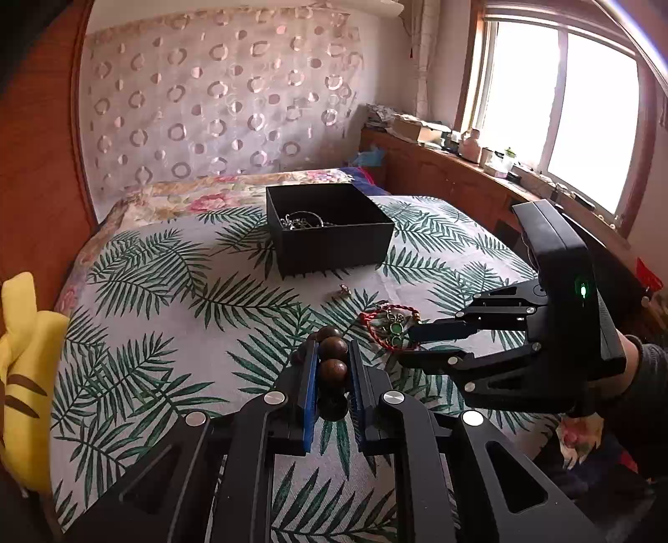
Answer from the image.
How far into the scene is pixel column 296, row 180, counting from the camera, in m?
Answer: 1.32
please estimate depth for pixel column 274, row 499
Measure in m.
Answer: 0.12
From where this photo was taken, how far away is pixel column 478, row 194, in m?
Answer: 1.25
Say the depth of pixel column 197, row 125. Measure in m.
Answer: 1.48
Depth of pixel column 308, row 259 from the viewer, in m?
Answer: 0.27
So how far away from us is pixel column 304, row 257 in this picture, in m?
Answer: 0.27
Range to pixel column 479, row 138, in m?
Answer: 1.32
